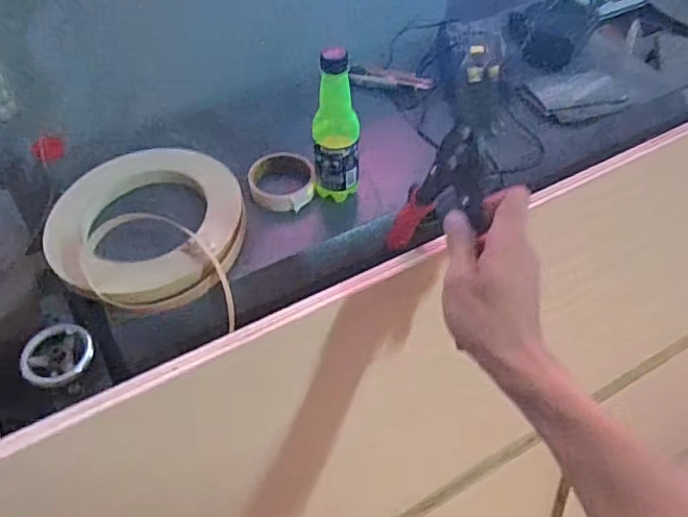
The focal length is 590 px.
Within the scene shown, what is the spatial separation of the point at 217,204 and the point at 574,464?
1.662 ft

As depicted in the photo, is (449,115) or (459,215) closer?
(459,215)

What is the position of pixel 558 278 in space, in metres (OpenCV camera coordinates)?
(0.517, 0.049, 1.416)

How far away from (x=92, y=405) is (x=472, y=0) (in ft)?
3.60

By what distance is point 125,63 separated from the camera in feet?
3.51

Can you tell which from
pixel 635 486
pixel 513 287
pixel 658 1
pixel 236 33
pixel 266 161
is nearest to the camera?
pixel 635 486

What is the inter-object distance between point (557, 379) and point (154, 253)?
463 millimetres

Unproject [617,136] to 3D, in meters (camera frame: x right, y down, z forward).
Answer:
(0.412, -0.184, 0.883)

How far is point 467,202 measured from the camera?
0.46 m

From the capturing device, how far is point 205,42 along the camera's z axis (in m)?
1.14

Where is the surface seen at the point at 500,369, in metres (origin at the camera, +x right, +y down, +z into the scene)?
(0.109, 0.077, 0.408)

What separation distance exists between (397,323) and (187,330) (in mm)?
239

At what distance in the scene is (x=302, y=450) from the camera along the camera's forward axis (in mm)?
638

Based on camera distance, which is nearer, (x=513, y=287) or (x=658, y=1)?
(x=513, y=287)

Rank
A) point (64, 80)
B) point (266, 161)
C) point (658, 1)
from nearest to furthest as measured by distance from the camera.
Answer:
point (266, 161) → point (64, 80) → point (658, 1)

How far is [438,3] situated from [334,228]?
2.378 feet

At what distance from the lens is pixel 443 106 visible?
0.88 metres

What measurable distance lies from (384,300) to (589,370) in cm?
101.5

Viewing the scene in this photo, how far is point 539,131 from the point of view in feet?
2.81

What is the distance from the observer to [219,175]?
75.9cm

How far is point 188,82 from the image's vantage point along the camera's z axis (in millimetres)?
1145

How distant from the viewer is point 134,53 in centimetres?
107.4
